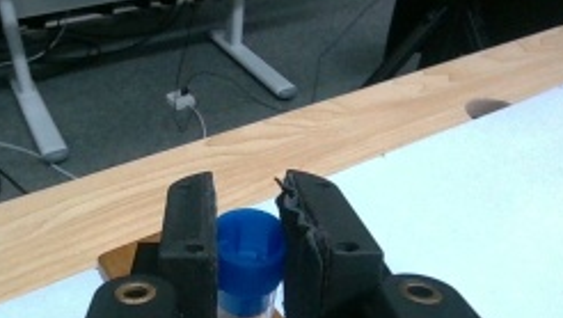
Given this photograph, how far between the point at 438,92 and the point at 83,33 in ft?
5.791

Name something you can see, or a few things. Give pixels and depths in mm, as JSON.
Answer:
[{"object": "tube", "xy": [248, 291], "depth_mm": 93}]

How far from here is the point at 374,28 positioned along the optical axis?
2142mm

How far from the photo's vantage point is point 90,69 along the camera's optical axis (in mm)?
1676

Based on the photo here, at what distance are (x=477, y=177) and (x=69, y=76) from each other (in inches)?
62.00

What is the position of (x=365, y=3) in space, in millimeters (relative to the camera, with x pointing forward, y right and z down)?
(2368, 357, -690)

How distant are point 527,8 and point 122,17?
57.42 inches

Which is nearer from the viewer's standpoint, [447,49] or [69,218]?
[69,218]

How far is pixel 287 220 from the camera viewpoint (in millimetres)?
94

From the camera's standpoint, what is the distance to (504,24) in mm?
1430

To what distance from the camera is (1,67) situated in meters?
1.632

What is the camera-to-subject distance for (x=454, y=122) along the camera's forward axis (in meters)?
0.430

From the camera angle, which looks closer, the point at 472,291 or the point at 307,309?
the point at 307,309

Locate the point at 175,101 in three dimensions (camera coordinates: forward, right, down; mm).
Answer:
(1528, -332, -177)

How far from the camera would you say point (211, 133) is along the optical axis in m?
1.444

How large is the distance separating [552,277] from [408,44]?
1.332 m

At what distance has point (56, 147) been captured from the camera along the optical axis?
4.156 feet

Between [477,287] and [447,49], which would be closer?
[477,287]
